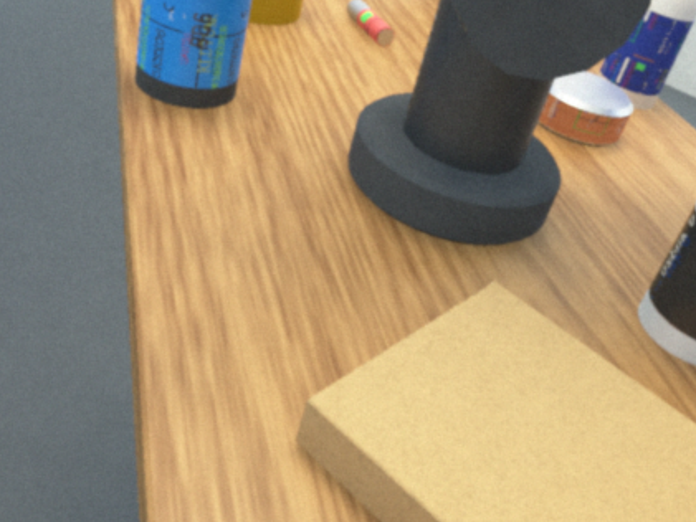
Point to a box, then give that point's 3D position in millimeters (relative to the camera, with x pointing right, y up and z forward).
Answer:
(539, 471), at (74, -80, 295)

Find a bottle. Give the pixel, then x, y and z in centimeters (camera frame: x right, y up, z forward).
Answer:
[660,27], at (28.3, 21.1, 65.4)

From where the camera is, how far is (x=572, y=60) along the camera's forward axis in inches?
15.39

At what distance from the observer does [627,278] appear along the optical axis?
0.462m

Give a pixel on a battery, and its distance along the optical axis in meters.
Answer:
[371,22], 0.674 meters

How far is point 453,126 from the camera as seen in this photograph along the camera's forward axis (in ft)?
1.432

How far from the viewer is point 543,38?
15.04 inches

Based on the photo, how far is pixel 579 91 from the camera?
1.978 ft

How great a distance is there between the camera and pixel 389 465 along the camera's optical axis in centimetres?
28.3

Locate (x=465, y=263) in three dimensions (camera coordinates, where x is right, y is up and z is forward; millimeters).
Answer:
(68, -1, 437)

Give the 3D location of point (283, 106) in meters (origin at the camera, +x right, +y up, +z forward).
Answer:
(-0.044, 0.109, 0.539)

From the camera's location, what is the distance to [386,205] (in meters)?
0.452

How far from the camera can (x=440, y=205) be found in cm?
43.4

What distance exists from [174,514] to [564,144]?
43.5cm
